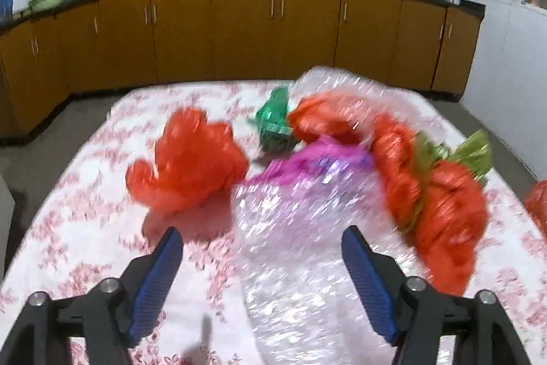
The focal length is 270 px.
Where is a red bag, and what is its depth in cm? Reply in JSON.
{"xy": [200, 161], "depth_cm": 17.0}
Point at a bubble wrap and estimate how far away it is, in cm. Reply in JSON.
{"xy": [324, 356], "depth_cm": 11.9}
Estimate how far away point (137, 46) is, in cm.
144.1
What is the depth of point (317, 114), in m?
0.223
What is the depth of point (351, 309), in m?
0.142
